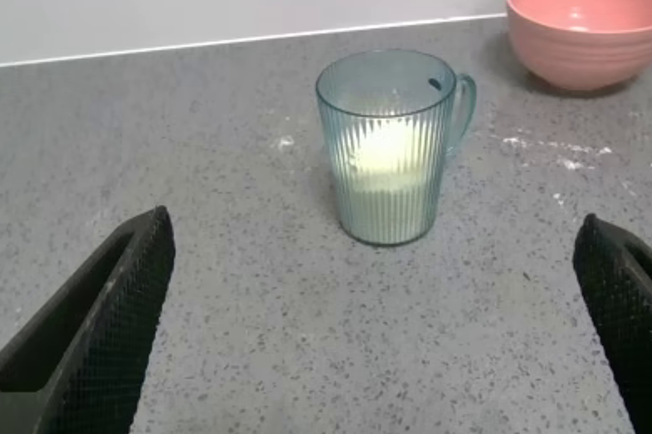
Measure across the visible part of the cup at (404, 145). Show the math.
Real size ≈ 12.4 cm
Opposite edges: (386, 50), (421, 236)
Size in pixels = √((421 − 386)² + (236 − 50)²) = 189 px
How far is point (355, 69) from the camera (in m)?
0.352
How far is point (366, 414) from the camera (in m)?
0.287
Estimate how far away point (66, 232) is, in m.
0.417
